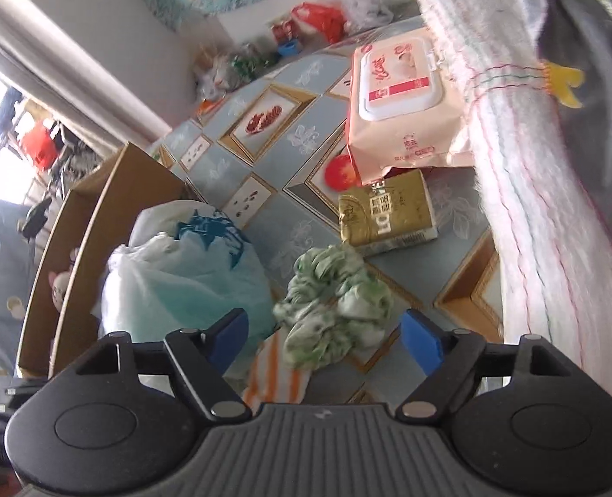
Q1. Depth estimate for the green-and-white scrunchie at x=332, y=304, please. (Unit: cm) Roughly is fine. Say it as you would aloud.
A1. twenty-two centimetres

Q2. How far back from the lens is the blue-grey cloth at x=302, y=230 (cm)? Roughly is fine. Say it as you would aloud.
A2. thirty-one centimetres

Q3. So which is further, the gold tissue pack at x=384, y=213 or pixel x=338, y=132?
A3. pixel x=338, y=132

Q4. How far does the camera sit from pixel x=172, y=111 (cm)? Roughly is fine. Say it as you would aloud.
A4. one hundred fifty-one centimetres

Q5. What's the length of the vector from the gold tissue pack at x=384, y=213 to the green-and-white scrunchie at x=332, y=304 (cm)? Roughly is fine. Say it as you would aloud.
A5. eight centimetres

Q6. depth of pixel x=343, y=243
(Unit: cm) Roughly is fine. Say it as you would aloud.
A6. twenty-five centimetres

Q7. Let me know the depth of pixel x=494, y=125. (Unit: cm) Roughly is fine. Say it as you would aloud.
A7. eighteen centimetres

